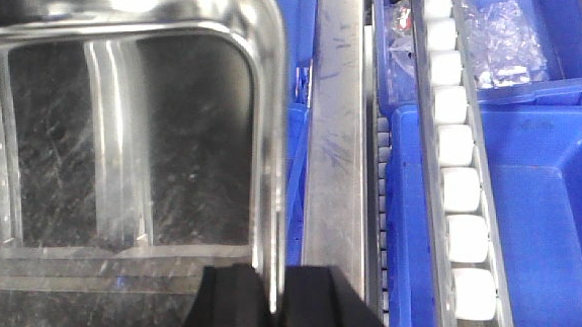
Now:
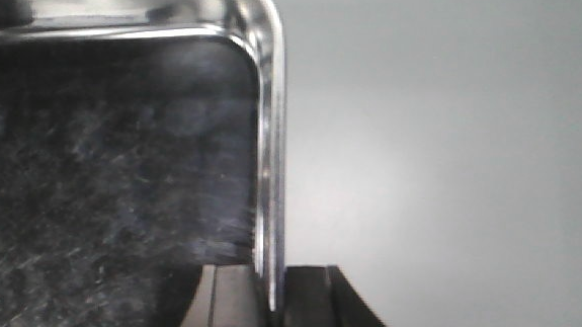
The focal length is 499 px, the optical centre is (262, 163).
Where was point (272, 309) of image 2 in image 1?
[272, 310]
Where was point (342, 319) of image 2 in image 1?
on the gripper
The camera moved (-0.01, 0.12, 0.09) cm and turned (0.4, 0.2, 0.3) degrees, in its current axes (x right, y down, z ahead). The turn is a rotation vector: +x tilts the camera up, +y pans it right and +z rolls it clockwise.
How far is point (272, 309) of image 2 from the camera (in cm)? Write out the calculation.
In image 1: (272, 310)
Lens distortion: small
Without the rotation = (272, 310) rotated by (-0.4, -0.2, -0.3) degrees = (271, 314)
Shift in y = 314 - 309 = 5 px, too small to triangulate
Depth ≈ 10.5 cm
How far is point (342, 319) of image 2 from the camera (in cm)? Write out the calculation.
In image 1: it moves with the camera, so can't triangulate
Depth ≈ 9.4 cm
